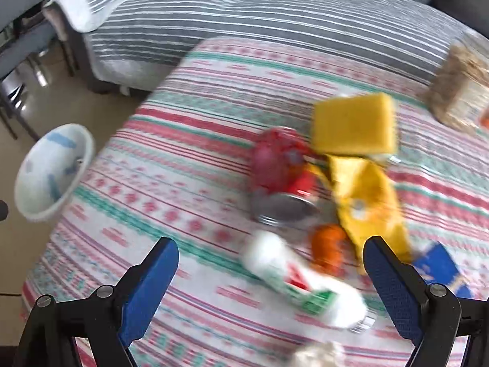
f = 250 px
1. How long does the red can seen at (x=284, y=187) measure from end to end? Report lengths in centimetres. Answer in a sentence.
The longest side of the red can seen at (x=284, y=187) is approximately 9.0 cm.
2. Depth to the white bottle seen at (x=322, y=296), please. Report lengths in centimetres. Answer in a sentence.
In this image, the depth of the white bottle seen at (x=322, y=296) is roughly 16.0 cm.
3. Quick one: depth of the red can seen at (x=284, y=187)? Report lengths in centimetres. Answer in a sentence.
The red can seen at (x=284, y=187) has a depth from the camera of 20.3 cm.
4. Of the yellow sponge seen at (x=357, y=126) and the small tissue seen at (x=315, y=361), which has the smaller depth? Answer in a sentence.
Measured from the camera, the closer of the yellow sponge seen at (x=357, y=126) and the small tissue seen at (x=315, y=361) is the small tissue.
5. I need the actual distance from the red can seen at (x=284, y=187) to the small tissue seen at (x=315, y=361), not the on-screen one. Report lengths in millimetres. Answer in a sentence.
The 3D distance between the red can seen at (x=284, y=187) and the small tissue seen at (x=315, y=361) comes to 142 mm.
